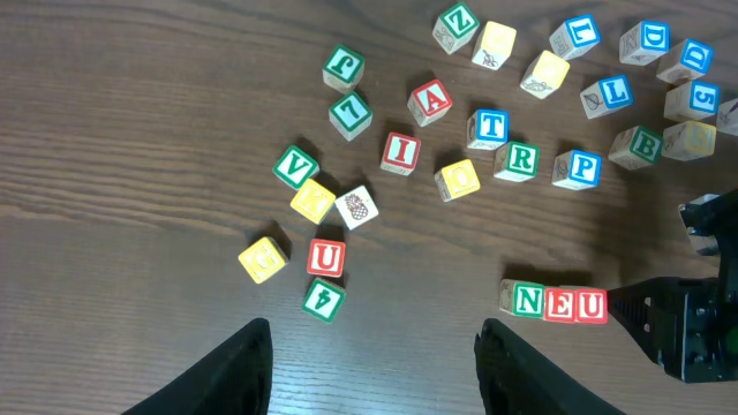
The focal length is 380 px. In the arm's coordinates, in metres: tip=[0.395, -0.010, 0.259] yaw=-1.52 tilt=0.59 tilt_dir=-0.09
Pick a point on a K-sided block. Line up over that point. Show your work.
K-sided block: pixel (578, 165)
Where the gripper would land: (343, 278)
Offset right in the image ≈ 0.220 m
Offset up in the image ≈ 0.108 m
Image right, in the arm's axes = (cos(yaw), sin(yaw)) = (cos(-1.52), sin(-1.52)) = (0.051, -0.999)
Image up, in the arm's axes = (-sin(yaw), cos(yaw)) = (0.999, 0.051)
Move = offset right × image right + offset up × image up = 0.220 × (0.051, -0.999) + 0.108 × (0.999, 0.051) = (0.119, -0.214) m
Goal = tip + move = (0.395, -0.010) + (0.119, -0.214) = (0.514, -0.224) m
Distance to move = √(0.119² + (-0.214)²) = 0.245 m
Lined up before the move (within 0.02 m)? 0.245 ≥ 0.02, so no
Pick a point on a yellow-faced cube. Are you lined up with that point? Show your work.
Yellow-faced cube: pixel (314, 200)
Where the gripper would land: (343, 278)
Offset right in the image ≈ -0.028 m
Offset up in the image ≈ 0.069 m
Image right, in the arm's axes = (cos(yaw), sin(yaw)) = (cos(-1.52), sin(-1.52)) = (0.051, -0.999)
Image up, in the arm's axes = (-sin(yaw), cos(yaw)) = (0.999, 0.051)
Move = offset right × image right + offset up × image up = -0.028 × (0.051, -0.999) + 0.069 × (0.999, 0.051) = (0.068, 0.031) m
Goal = tip + move = (0.395, -0.010) + (0.068, 0.031) = (0.463, 0.021) m
Distance to move = √(0.068² + 0.031²) = 0.075 m
Lined up (within 0.02 m)? 0.075 ≥ 0.02, so no
